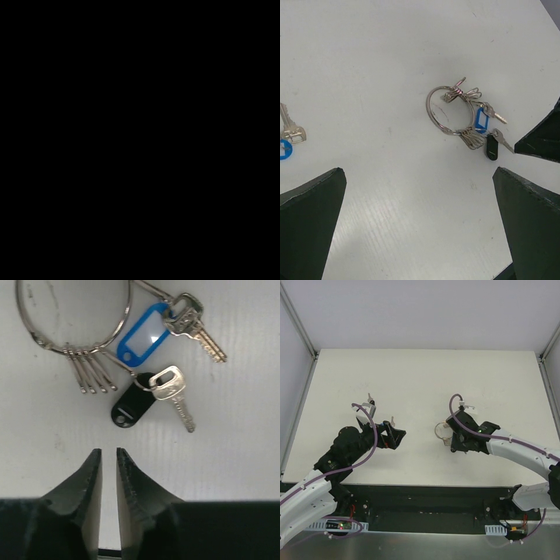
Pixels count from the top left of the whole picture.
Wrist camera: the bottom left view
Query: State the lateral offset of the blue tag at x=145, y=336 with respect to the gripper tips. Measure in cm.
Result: Right by 2.5 centimeters.
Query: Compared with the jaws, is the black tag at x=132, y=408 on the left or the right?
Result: Right.
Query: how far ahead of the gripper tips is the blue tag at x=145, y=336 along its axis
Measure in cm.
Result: About 7.6 centimeters.
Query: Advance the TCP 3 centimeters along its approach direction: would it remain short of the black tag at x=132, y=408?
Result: Yes.
